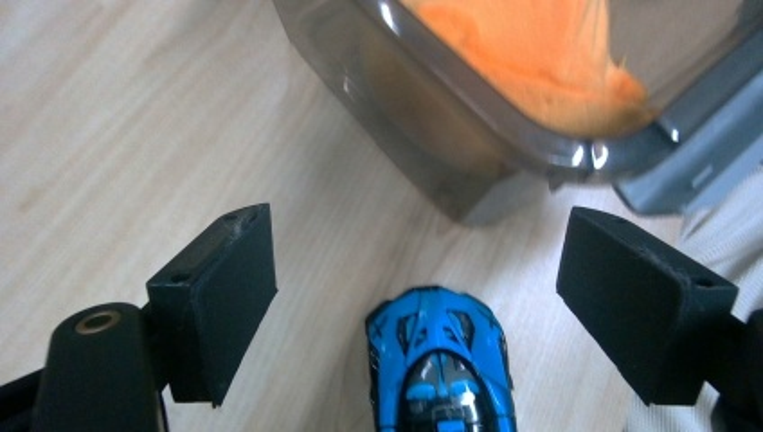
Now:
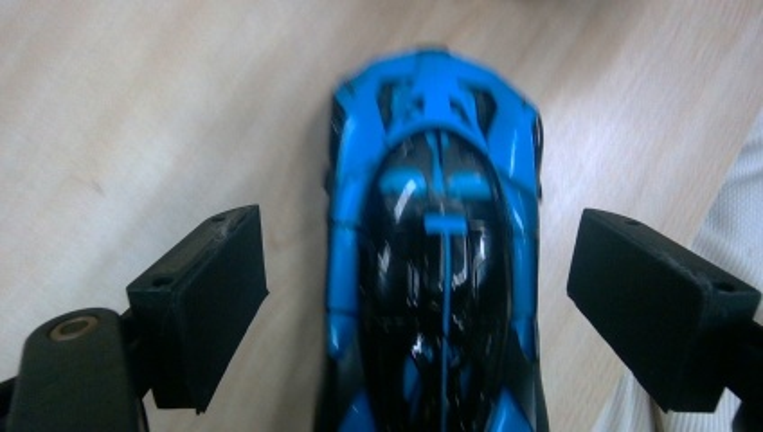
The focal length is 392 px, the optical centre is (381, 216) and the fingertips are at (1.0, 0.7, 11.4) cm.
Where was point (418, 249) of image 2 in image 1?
out of view
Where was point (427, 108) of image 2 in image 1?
[430, 336]
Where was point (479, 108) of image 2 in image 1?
[463, 325]
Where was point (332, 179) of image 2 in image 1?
[375, 394]
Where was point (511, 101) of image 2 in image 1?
[483, 321]
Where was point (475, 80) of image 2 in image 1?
[458, 307]
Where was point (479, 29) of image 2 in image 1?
[457, 255]
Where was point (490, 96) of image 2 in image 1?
[469, 317]
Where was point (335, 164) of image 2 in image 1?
[375, 383]
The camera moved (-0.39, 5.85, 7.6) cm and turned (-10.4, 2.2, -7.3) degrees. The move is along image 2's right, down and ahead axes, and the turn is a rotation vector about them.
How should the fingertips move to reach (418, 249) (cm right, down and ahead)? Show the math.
Same point in image 1: out of view, so can't triangulate
Depth ≈ 10.8 cm
Right of the camera = (x - centre x) × depth / focal length = (418 - 381) × 10.8 / 392 = 1.0 cm
Down from the camera = (y - centre y) × depth / focal length = (249 - 216) × 10.8 / 392 = 0.9 cm
Offset = (right, down, depth) - fingertips = (1.0, 0.9, 10.8) - (1.0, 0.7, 11.4) = (0.0, 0.2, -0.6) cm
If I closed now, would that point be between the fingertips? yes
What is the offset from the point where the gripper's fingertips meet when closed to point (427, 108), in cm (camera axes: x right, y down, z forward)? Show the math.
Same point in image 1: (430, 336)
Lens distortion: small
With the camera's turn undone = (430, 336) rotated by (10.4, -2.2, 7.3) degrees = (403, 265)
Shift in y = 265 - 108 = 157 px
Pixels from centre = 265 - 216 = 49 px
Depth = (focal length × move down - pixels from centre × move ahead) / shift = (392 × 5.85 - 49 × 7.6) / 157 = (2293.2 - 372.4) / 157 = 1920.8 / 157 = 12.2 cm
Right of the camera = (x - centre x) × depth / focal length = (427 - 381) × 12.2 / 392 = 1.4 cm
Down from the camera = (y - centre y) × depth / focal length = (108 - 216) × 12.2 / 392 = -3.4 cm
Offset = (right, down, depth) - fingertips = (1.4, -3.4, 12.2) - (1.0, 0.7, 11.4) = (0.4, -4.1, 0.8) cm
If I closed now, would that point be between the fingertips? no
